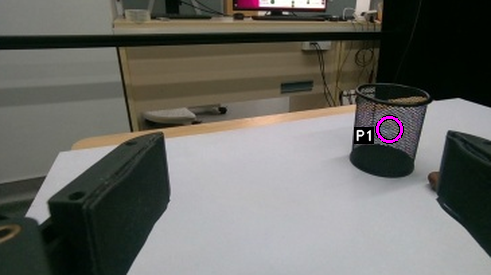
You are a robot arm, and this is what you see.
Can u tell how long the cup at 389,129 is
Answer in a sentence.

The physical length of the cup at 389,129 comes to roughly 12.5 centimetres.

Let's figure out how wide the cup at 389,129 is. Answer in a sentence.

To grasp the cup at 389,129, the gripper must open about 7.6 centimetres.

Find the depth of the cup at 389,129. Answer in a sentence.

The image puts the cup at 389,129 at a depth of 34.0 centimetres.

